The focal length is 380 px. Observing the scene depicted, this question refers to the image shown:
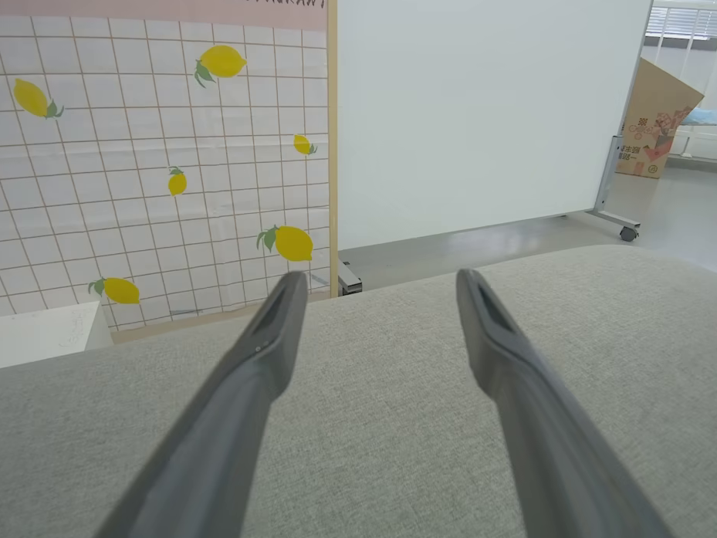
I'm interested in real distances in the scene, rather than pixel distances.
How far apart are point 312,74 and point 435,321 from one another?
56.6 centimetres

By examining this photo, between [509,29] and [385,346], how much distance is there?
1037 mm

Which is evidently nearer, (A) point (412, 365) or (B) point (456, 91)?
(A) point (412, 365)

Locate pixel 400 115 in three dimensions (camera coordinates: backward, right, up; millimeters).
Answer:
(-938, 106, 394)

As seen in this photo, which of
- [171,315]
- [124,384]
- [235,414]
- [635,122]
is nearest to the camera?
[235,414]

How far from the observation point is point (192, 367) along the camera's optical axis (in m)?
0.259

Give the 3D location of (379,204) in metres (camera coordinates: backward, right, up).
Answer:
(-1.031, 0.058, 0.183)

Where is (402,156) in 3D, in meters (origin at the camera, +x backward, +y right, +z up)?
(-0.991, 0.118, 0.305)

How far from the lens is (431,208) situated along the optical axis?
43.64 inches

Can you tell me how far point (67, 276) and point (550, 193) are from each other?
1.377 meters

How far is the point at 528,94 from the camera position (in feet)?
3.494

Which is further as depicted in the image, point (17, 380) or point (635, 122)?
point (635, 122)

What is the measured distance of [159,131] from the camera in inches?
24.54

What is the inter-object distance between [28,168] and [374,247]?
0.804 metres

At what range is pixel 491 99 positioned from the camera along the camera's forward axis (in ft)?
3.351

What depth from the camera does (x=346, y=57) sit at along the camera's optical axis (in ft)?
2.696

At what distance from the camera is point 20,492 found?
0.568ft

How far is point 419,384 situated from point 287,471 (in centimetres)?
9.6

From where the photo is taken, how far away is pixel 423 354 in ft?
0.887

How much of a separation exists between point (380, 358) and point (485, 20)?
100.0 cm

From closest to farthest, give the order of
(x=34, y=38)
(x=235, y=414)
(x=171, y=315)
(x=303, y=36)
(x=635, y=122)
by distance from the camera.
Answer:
(x=235, y=414), (x=34, y=38), (x=303, y=36), (x=171, y=315), (x=635, y=122)

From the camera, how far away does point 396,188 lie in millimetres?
1032

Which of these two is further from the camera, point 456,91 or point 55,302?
point 456,91
